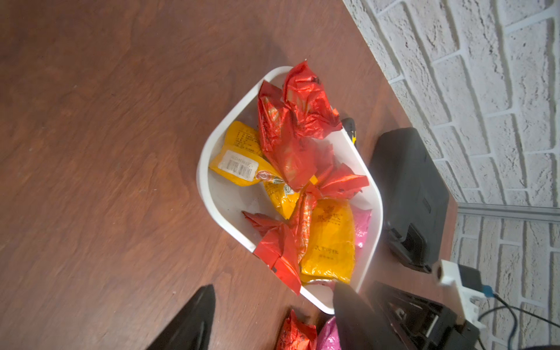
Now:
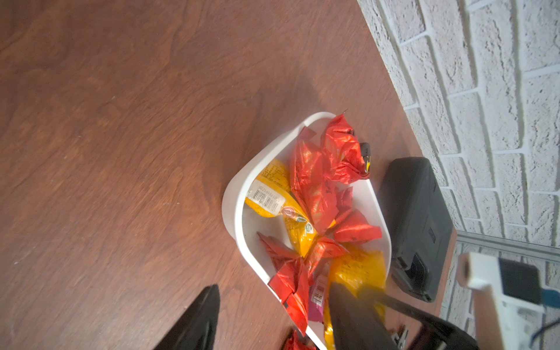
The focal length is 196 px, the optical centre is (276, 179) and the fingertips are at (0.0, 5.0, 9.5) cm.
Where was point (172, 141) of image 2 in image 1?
[142, 127]
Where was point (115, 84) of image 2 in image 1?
[76, 73]
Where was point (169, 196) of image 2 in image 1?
[145, 182]
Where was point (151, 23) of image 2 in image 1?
[107, 9]
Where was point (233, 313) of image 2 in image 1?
[225, 296]
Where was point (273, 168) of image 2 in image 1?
[243, 135]
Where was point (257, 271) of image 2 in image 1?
[243, 244]
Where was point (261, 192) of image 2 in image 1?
[234, 161]
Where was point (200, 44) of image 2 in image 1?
[162, 27]
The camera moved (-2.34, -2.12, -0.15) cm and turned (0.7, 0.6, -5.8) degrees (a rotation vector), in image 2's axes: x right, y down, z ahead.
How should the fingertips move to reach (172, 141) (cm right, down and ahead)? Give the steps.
Same point in image 1: (142, 127)
Lens distortion: small
Without the rotation = (142, 127) rotated by (-0.7, -0.6, 5.8) degrees = (145, 116)
Shift in x = 145 − 172 = -27 px
Pixels from centre = 145 − 276 = -131 px
Depth = (focal length × move right − pixels from centre × move ahead) / shift = (196 × (-2.34) − (-131) × (-0.15)) / (-27) = (-458.64 − 19.65) / (-27) = -478.29 / (-27) = 17.7 cm
Right of the camera ≈ -9.4 cm
Down from the camera ≈ -3.2 cm
From the fingertips = (right, down, depth) − fingertips = (-9.4, -3.2, 17.7) − (0.0, 5.0, 9.5) = (-9.4, -8.2, 8.2) cm
Between the fingers? no
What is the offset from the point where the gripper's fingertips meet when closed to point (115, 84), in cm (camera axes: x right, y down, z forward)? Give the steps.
Same point in image 1: (76, 73)
Lens distortion: small
Without the rotation = (76, 73) rotated by (-0.7, -0.6, 5.8) degrees = (85, 55)
Shift in x = 85 − 115 = -30 px
Pixels from centre = 85 − 276 = -191 px
Depth = (focal length × move right − pixels from centre × move ahead) / shift = (196 × (-2.34) − (-191) × (-0.15)) / (-30) = (-458.64 − 28.65) / (-30) = -487.29 / (-30) = 16.2 cm
Right of the camera ≈ -13.3 cm
Down from the camera ≈ -7.4 cm
From the fingertips = (right, down, depth) − fingertips = (-13.3, -7.4, 16.2) − (0.0, 5.0, 9.5) = (-13.3, -12.4, 6.7) cm
Between the fingers? no
